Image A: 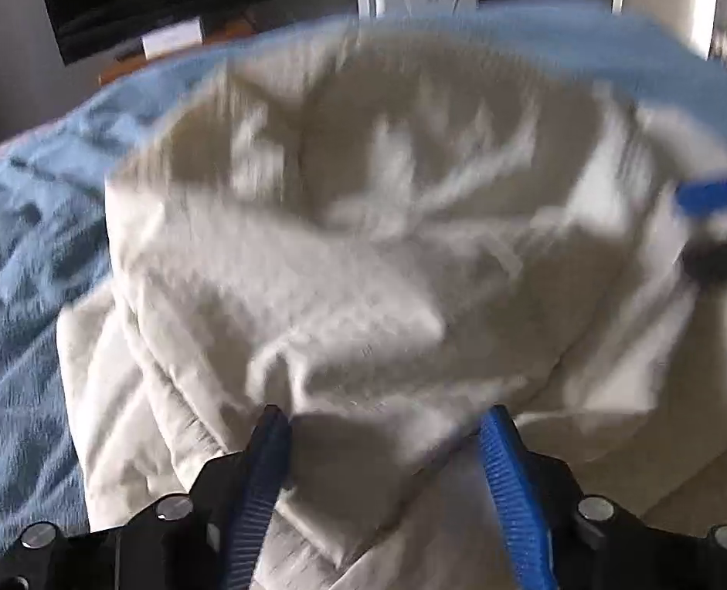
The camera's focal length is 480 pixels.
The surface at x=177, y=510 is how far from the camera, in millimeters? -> Approx. 72 mm.
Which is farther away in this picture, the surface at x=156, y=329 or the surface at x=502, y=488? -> The surface at x=156, y=329.
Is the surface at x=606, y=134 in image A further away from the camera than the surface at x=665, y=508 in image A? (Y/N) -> Y.
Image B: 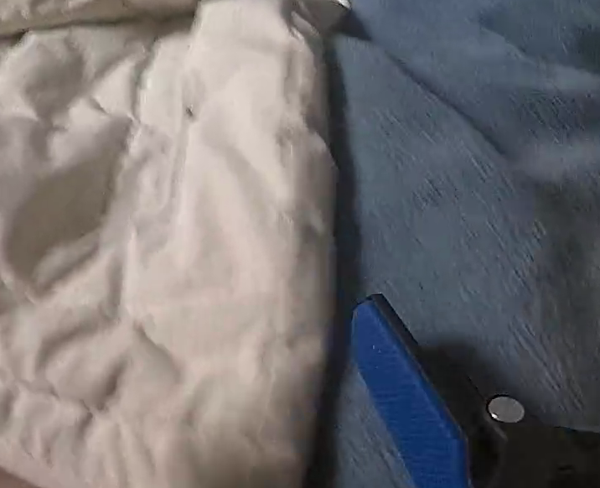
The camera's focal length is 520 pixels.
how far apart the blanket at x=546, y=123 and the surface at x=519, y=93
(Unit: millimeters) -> Approx. 18 mm.
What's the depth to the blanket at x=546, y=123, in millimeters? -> Approx. 184 mm.
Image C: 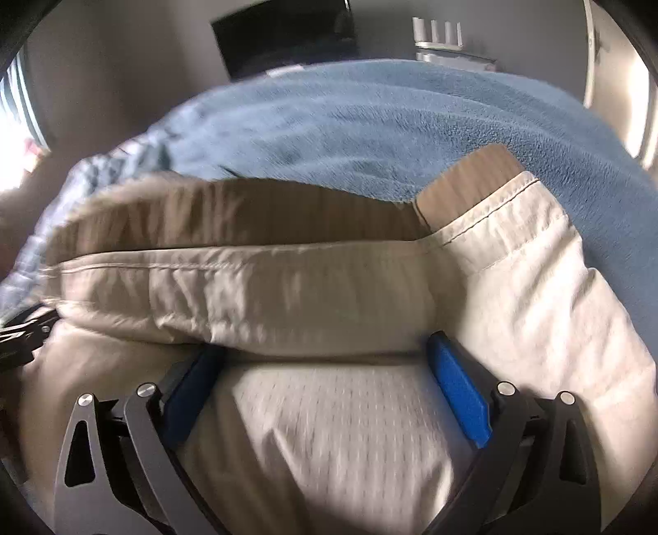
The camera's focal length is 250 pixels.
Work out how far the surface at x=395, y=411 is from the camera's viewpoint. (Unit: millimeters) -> Approx. 77 mm.
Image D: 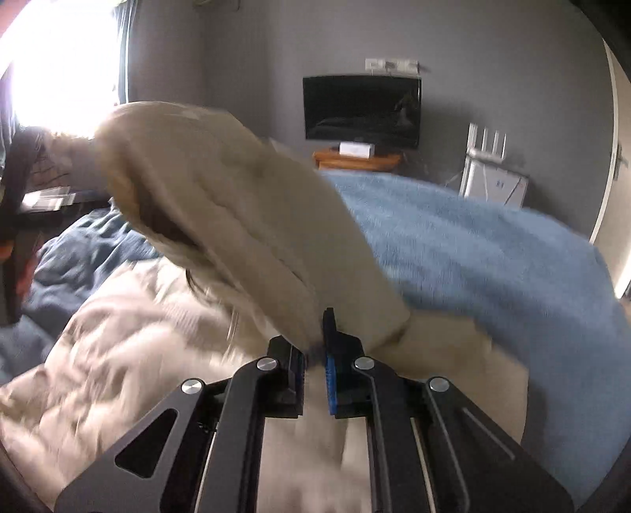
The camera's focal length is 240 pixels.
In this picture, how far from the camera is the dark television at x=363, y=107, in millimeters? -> Approx. 1180 mm.
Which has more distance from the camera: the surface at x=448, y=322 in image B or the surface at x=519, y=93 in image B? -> The surface at x=519, y=93 in image B.
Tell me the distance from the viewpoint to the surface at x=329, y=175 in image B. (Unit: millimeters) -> Approx. 173 mm.
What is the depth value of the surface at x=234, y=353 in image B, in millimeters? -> Approx. 146 mm.
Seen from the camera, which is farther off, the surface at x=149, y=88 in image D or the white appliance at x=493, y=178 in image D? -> The surface at x=149, y=88 in image D.
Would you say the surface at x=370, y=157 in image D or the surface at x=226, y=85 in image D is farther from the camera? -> The surface at x=226, y=85 in image D.
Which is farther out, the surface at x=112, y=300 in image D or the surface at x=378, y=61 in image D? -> The surface at x=378, y=61 in image D.
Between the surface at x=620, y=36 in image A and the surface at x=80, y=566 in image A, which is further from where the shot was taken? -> The surface at x=620, y=36 in image A.
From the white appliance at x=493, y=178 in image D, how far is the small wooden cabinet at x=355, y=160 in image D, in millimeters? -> Approx. 767 mm.
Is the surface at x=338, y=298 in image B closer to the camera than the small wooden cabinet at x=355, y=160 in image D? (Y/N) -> Y.
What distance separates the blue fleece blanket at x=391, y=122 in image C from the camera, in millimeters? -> Approx. 200 mm.
